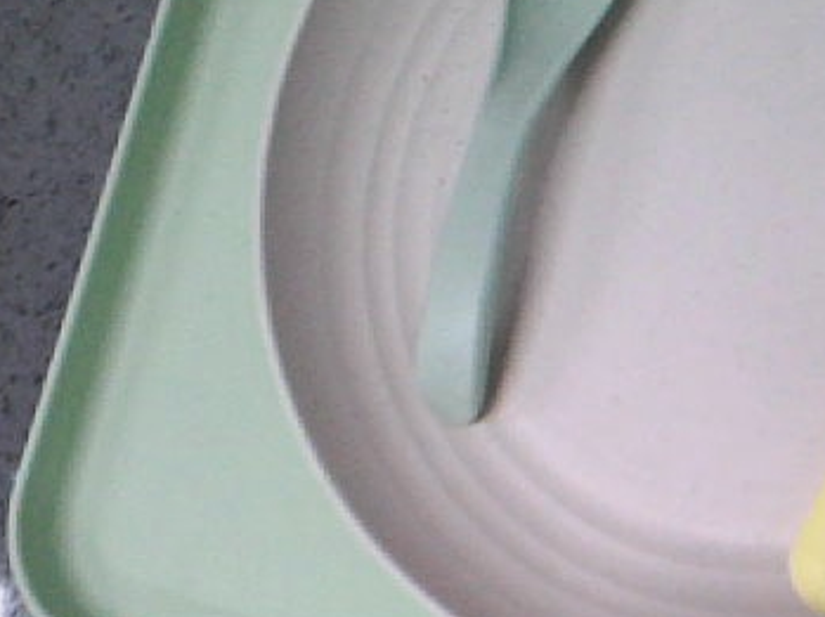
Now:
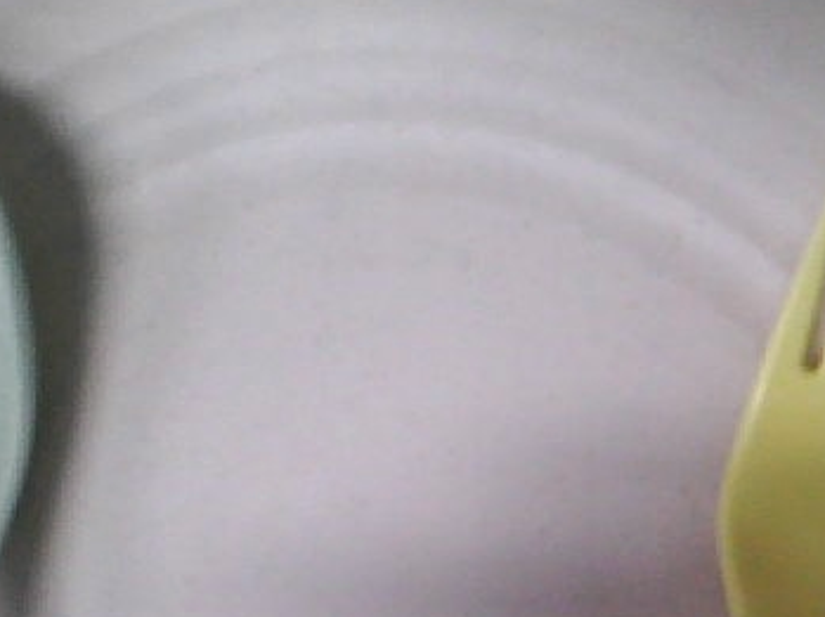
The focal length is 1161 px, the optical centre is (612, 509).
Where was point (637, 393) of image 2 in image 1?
out of view
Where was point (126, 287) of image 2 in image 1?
out of view
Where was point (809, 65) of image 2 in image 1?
out of view
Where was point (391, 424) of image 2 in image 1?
out of view
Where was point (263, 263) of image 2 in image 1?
out of view
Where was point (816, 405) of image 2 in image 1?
out of view
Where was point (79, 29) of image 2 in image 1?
out of view
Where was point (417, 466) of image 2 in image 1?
out of view
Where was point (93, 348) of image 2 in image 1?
out of view
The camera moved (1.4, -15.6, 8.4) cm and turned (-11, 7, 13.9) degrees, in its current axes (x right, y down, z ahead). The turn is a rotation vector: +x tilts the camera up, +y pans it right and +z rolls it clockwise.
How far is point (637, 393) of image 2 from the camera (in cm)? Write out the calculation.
In image 1: out of view, so can't triangulate
Depth by eye ≈ 15.3 cm
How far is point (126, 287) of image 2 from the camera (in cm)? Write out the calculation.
In image 1: out of view, so can't triangulate
Depth by eye ≈ 16.1 cm
